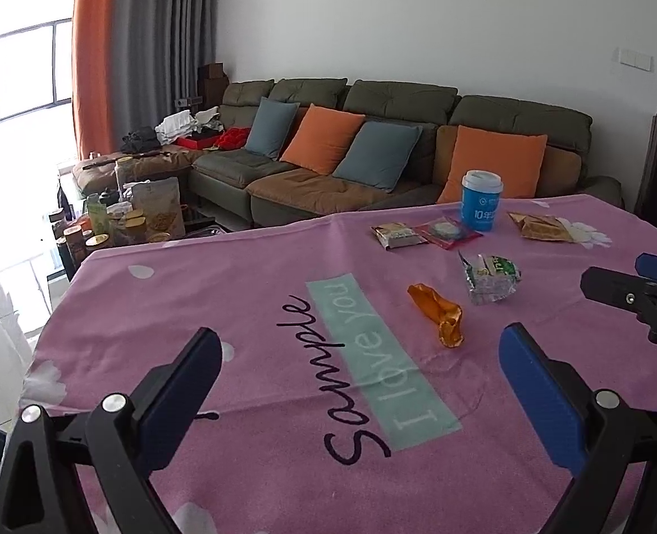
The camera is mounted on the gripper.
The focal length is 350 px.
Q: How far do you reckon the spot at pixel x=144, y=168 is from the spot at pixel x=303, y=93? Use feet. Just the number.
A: 4.0
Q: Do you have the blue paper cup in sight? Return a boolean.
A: true
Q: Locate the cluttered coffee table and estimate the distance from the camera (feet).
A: x=131, y=217, 3.1 ft
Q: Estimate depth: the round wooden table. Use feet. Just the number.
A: not in the image
